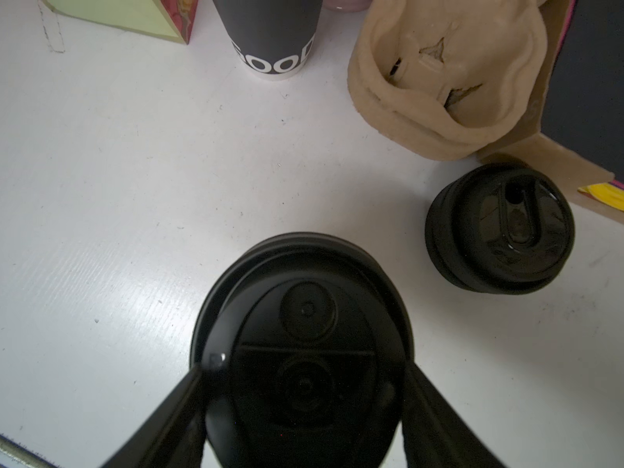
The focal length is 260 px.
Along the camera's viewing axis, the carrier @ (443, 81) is 194 mm out.
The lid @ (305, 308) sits 93 mm from the camera.
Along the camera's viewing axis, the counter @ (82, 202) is 193 mm out.
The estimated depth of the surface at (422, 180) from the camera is 223 mm.
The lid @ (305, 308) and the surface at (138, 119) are 205 mm apart.
